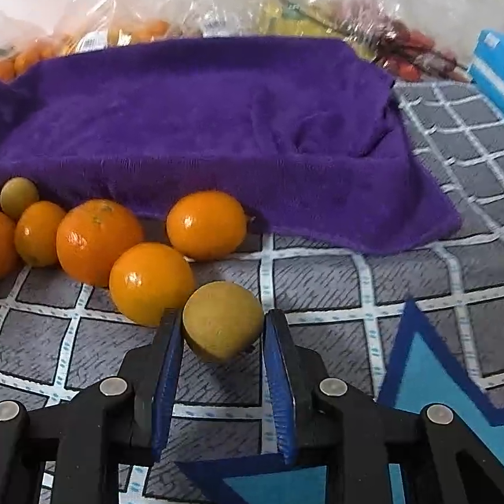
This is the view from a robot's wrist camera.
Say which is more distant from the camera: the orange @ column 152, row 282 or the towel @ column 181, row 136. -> The towel.
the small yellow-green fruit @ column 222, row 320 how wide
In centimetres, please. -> 2.7 centimetres.
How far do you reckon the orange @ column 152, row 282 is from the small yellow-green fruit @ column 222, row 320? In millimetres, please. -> 37 millimetres.
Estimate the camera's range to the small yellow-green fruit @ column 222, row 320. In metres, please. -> 0.108 metres.
